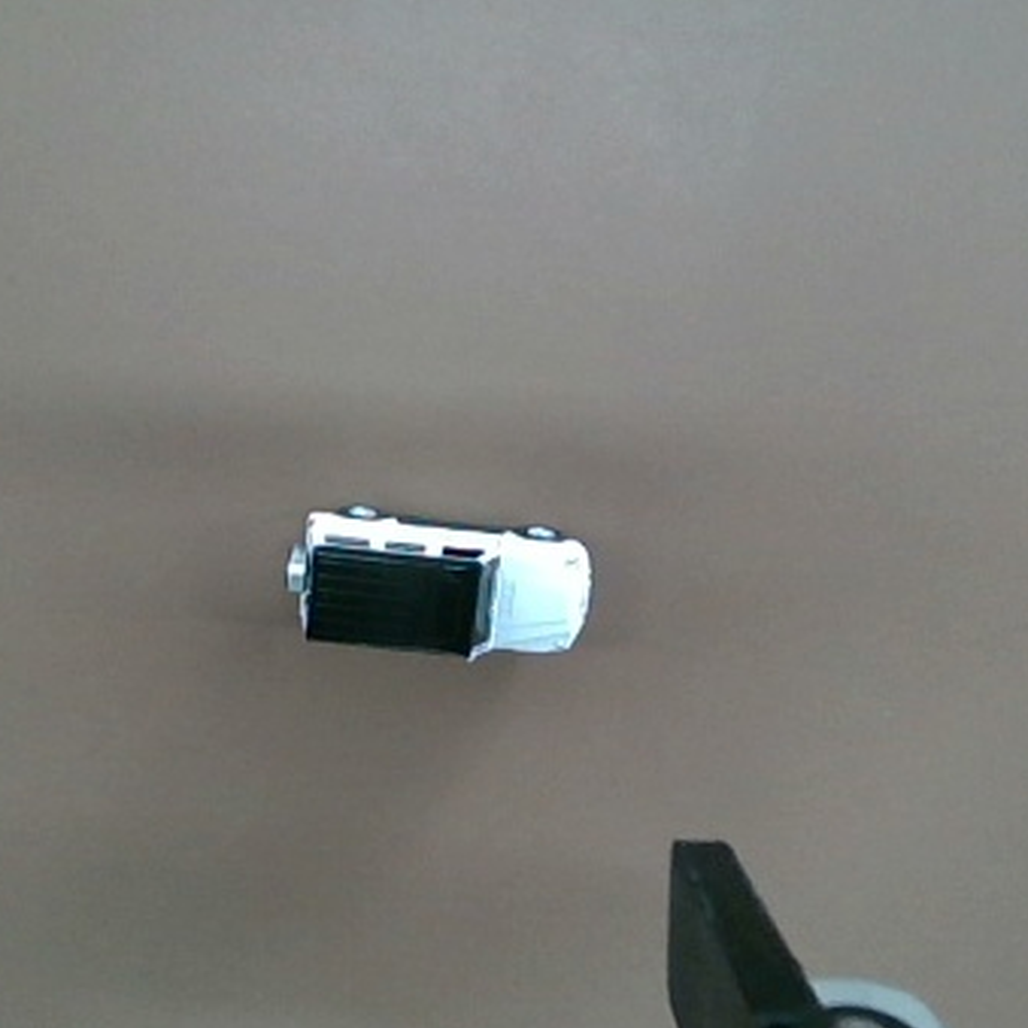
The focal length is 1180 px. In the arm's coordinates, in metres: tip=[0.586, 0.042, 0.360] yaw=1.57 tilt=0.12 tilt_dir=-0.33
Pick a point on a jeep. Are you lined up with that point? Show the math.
Jeep: at (441, 589)
Where the gripper would land: (408, 397)
Error right in the image ≈ 0.013 m
Error up in the image ≈ -0.072 m
Image right, in the arm's axes = (cos(yaw), sin(yaw)) = (cos(1.57), sin(1.57)) = (0.001, 1.000)
Image up, in the arm's axes = (-sin(yaw), cos(yaw)) = (-1.000, 0.001)
Move = error right × image right + error up × image up = 0.013 × (0.001, 1.000) + (-0.072) × (-1.000, 0.001) = (0.072, 0.013) m
New position = tip + move = (0.586, 0.042) + (0.072, 0.013) = (0.658, 0.055) m
Length of the move = √(0.072² + 0.013²) = 0.073 m
Lined up (within 0.02 m)? 0.073 ≥ 0.02, so no
